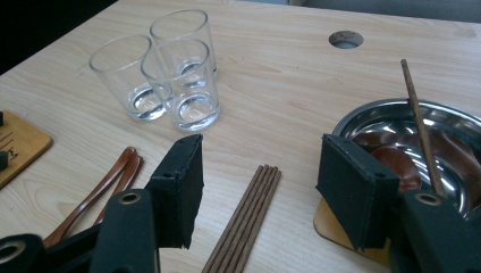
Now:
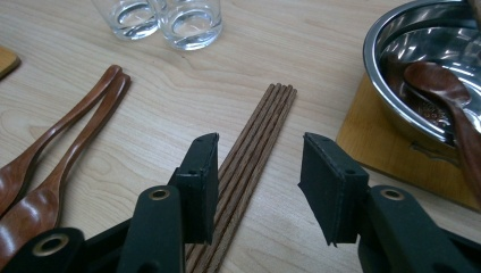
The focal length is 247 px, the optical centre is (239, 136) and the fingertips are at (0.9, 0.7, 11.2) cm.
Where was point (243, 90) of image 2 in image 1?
[237, 170]
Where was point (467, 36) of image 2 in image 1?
[415, 128]
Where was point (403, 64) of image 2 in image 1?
[371, 147]
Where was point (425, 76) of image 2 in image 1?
[389, 159]
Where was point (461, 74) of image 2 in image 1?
[413, 157]
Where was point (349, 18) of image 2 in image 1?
[327, 100]
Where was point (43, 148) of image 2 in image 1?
[71, 226]
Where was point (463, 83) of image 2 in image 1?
[415, 164]
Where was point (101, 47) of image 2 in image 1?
[119, 127]
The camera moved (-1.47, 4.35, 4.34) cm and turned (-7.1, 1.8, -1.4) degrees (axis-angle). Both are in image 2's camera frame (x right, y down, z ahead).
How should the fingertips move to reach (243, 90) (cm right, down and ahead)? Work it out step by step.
Same point in image 1: (237, 170)
Lens distortion: small
With the camera's turn undone = (237, 170) rotated by (7.1, -1.8, 1.4) degrees = (229, 139)
Disparity in y = 139 - 90 = 49 px
Pixels from centre = 139 - 136 = 3 px
Depth = (focal length * move down - pixels from centre * move ahead) / disparity = (247 * 4.35 - 3 * 4.34) / 49 = (1074.45 - 13.02) / 49 = 1061.43 / 49 = 21.7 cm
Right of the camera = (x - centre x) * depth / focal length = (243 - 239) * 21.7 / 247 = 0.4 cm
Down from the camera = (y - centre y) * depth / focal length = (90 - 136) * 21.7 / 247 = -4.0 cm
Offset = (right, down, depth) - fingertips = (0.4, -4.0, 21.7) - (0.9, 0.7, 11.2) = (-0.5, -4.7, 10.5) cm
Would the fingertips close on that exact spot? no
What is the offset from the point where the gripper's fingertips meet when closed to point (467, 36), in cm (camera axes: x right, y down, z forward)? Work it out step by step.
Same point in image 1: (415, 128)
Lens distortion: small
With the camera's turn undone = (415, 128) rotated by (7.1, -1.8, 1.4) degrees = (406, 102)
Disparity in y = 102 - 36 = 66 px
Pixels from centre = 102 - 136 = -34 px
Depth = (focal length * move down - pixels from centre * move ahead) / disparity = (247 * 4.35 - (-34) * 4.34) / 66 = (1074.45 - (-147.56)) / 66 = 1222.01 / 66 = 18.5 cm
Right of the camera = (x - centre x) * depth / focal length = (467 - 239) * 18.5 / 247 = 17.1 cm
Down from the camera = (y - centre y) * depth / focal length = (36 - 136) * 18.5 / 247 = -7.5 cm
Offset = (right, down, depth) - fingertips = (17.1, -7.5, 18.5) - (0.9, 0.7, 11.2) = (16.2, -8.2, 7.3) cm
Would the fingertips close on that exact spot? no
